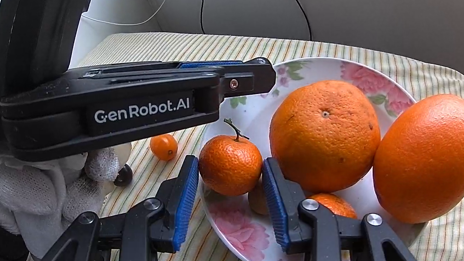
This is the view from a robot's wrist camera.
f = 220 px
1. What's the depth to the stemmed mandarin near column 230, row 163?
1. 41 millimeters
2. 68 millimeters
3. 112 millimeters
3
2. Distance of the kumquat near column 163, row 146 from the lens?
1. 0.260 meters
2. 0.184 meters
2
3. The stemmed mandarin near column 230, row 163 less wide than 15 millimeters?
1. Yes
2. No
2
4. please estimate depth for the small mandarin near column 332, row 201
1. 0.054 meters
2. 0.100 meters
2
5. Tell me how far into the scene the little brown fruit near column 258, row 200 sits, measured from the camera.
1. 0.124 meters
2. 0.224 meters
1
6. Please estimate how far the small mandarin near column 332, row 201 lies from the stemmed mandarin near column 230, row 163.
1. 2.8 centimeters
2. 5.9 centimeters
2
